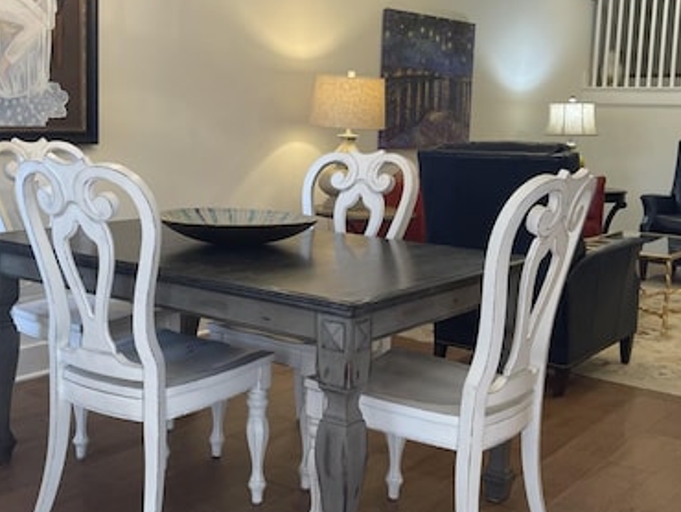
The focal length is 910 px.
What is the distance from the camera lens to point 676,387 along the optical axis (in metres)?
4.08

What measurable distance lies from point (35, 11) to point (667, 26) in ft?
21.9

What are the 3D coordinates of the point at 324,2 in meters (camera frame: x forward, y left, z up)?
(5.27, 0.09, 1.48)

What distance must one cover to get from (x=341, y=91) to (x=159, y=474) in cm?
298

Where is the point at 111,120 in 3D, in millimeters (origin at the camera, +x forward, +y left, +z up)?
(4002, 1028, 607)

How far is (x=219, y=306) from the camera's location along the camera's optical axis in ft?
7.43

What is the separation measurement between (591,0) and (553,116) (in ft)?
5.78

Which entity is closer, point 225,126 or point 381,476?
point 381,476

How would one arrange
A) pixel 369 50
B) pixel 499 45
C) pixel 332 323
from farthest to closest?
1. pixel 499 45
2. pixel 369 50
3. pixel 332 323

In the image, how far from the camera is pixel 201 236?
2.67m

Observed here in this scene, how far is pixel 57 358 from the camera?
2440 mm

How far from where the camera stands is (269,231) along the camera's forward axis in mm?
2677

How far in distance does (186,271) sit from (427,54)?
426 cm

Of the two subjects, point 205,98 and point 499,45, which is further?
point 499,45

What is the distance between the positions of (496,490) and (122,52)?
248cm

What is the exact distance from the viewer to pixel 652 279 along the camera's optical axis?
6.63 meters

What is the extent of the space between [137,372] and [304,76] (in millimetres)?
3194

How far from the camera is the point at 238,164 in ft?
15.6

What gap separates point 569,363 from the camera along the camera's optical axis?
379 cm

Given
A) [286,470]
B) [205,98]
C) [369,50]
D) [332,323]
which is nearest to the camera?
[332,323]

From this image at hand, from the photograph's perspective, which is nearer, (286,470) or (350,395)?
(350,395)

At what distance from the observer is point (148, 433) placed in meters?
2.30

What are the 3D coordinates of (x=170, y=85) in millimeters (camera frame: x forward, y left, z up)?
(4272, 813, 813)
